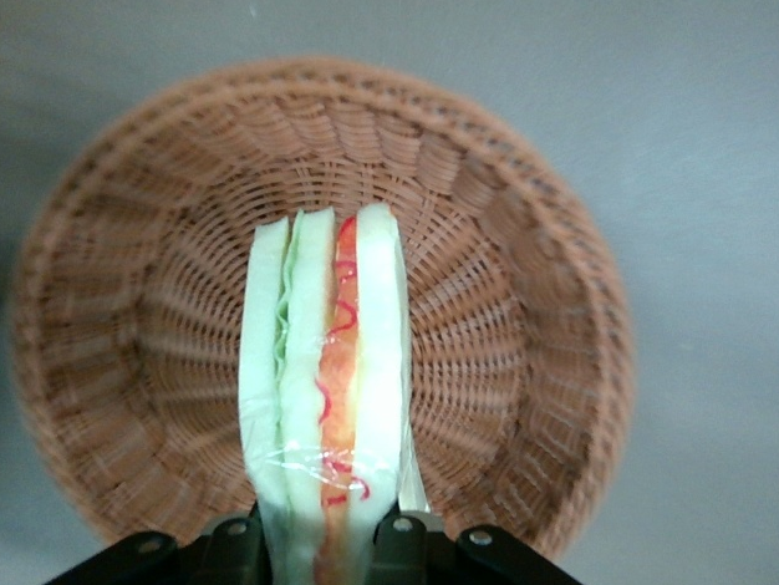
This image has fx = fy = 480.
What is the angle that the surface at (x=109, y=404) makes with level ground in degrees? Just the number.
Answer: 54
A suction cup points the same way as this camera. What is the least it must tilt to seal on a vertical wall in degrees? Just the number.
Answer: 76
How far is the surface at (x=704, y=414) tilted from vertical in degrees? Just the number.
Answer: 90
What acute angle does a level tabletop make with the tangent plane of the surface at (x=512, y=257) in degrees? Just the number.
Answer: 63
